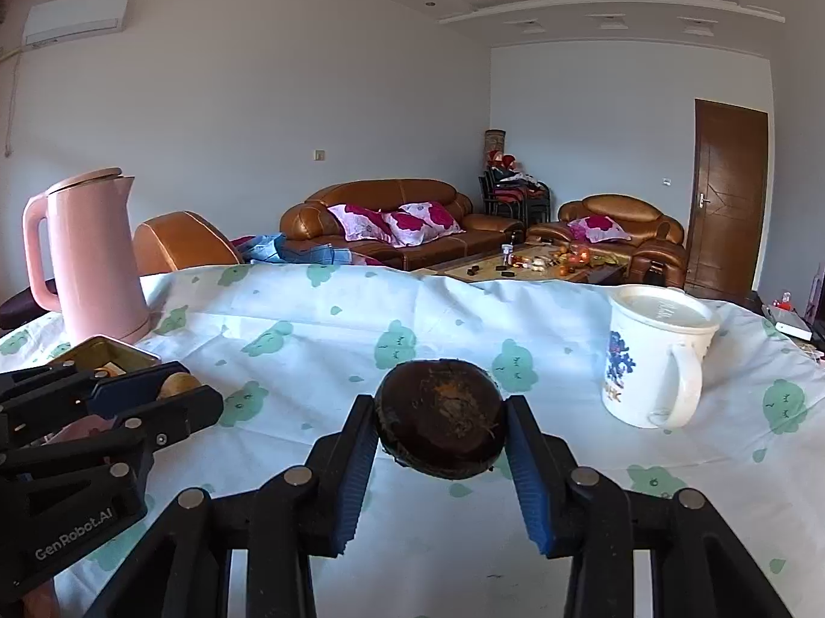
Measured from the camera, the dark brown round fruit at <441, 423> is 0.10m away.
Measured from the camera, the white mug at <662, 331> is 0.22m away.
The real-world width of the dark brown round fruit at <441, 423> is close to 0.04m.
